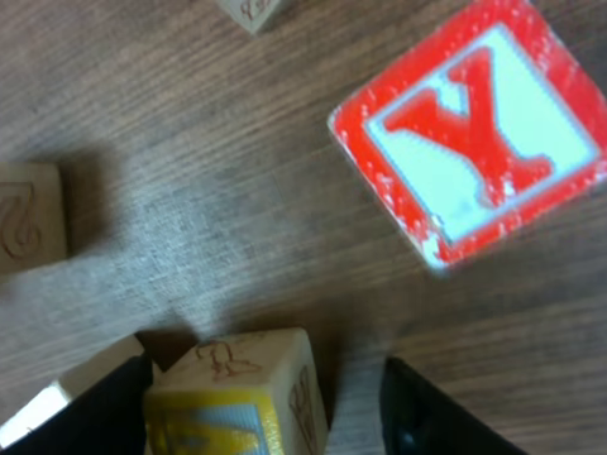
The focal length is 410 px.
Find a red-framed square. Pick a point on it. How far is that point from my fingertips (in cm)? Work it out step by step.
Where the fingertips would meet: pixel (265, 377), depth ~ 9.5 cm
Red-framed square: pixel (553, 63), depth ~ 5.4 cm
Ahead = object depth - fingertip depth = 5.4 - 9.5 = -4.1 cm
Right of the fingertips ~ 3.8 cm
Down from the fingertips ~ -5.6 cm
Distance = sqrt(ahead**2 + right**2 + down**2) = sqrt((-4.1)**2 + 3.8**2 + (-5.6)**2) = 7.9 cm
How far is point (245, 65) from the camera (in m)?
0.100
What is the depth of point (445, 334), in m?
0.092
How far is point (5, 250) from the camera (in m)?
0.103
